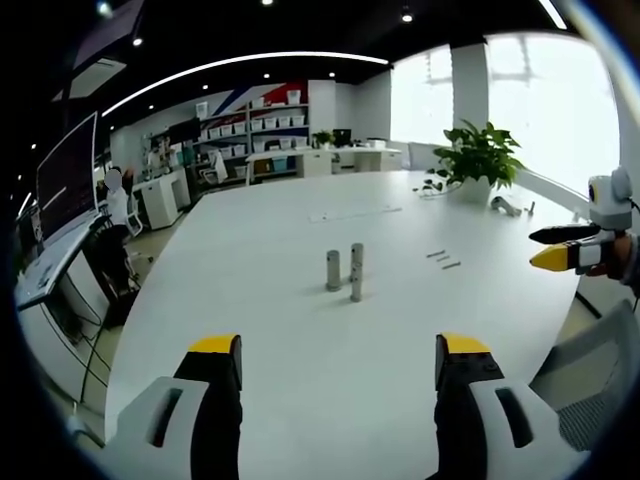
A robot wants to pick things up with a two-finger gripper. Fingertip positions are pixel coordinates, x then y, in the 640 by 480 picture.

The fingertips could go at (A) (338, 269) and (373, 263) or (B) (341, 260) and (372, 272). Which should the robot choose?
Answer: B

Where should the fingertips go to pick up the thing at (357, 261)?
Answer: [[339, 258], [374, 274]]

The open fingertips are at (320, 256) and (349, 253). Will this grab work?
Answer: No

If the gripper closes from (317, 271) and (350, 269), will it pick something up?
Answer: Yes

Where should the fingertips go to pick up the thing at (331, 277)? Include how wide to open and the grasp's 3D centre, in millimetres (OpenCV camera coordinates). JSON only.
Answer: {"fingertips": [[322, 268], [344, 272]], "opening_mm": 35, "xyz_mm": [1, 40, 322]}

